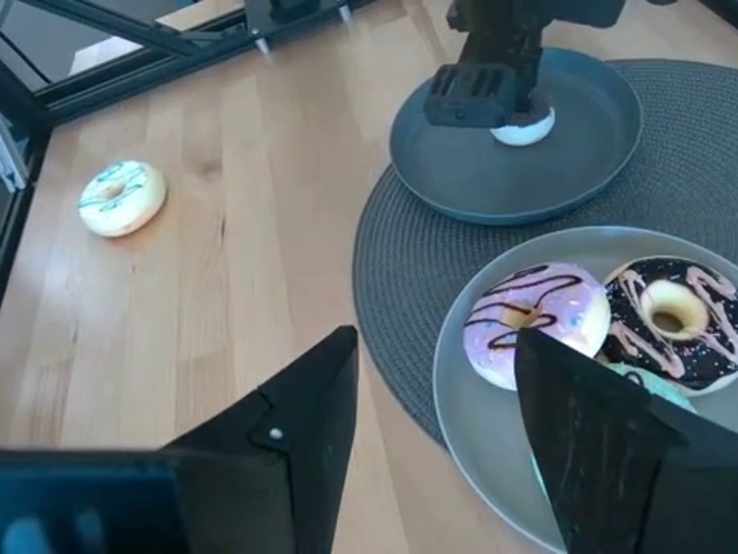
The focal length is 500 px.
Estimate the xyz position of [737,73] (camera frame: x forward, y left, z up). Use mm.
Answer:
(381, -294, 162)

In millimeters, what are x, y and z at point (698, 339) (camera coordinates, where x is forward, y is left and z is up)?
(249, -170, -32)

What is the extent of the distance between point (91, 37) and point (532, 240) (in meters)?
0.720

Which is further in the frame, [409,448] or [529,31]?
[529,31]

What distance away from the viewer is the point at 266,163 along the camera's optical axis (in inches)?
19.46

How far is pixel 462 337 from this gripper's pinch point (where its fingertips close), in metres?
0.204

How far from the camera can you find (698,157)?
1.143 ft

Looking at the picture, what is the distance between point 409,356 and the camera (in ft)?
1.088

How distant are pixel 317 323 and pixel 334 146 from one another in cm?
19.2

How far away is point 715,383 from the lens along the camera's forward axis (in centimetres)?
24.2

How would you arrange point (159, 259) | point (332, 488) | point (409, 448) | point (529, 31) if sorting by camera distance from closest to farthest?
point (332, 488) → point (409, 448) → point (529, 31) → point (159, 259)

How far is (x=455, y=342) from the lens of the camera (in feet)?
1.005

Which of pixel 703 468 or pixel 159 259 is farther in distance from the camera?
pixel 159 259

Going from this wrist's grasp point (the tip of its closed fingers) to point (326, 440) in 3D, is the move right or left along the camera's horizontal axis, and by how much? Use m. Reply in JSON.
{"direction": "left", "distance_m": 0.023}

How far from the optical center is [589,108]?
1.317 feet

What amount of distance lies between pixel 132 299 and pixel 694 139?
47.0 centimetres

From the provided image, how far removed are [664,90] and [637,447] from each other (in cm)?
42.9

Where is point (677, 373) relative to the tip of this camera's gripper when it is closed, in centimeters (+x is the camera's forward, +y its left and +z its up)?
(13.6, -14.0, -3.0)

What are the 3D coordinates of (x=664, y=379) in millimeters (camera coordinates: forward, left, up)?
(247, -151, -52)

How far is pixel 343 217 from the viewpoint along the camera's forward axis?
1.385 feet

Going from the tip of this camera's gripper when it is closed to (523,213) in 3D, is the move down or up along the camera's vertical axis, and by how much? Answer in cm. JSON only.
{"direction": "up", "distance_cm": 6.3}

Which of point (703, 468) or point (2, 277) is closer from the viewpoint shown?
point (703, 468)

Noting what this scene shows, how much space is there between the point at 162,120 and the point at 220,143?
4.53 inches

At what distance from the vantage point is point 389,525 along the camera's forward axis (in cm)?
27.8

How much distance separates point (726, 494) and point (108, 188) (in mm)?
545

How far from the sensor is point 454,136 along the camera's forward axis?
0.429m

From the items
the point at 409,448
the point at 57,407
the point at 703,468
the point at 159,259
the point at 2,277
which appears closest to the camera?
the point at 703,468
